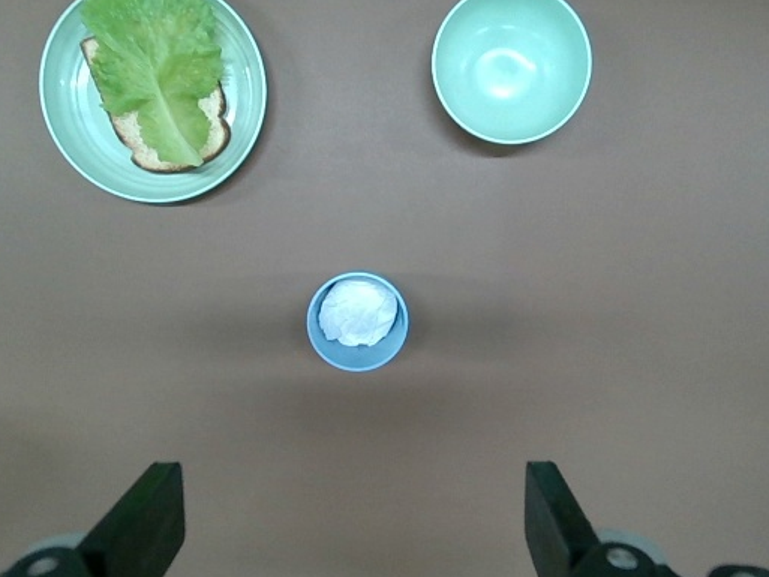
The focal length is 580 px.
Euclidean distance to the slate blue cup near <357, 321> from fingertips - 13.5 inches
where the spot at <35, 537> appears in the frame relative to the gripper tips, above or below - below
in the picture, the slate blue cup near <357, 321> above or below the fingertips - above
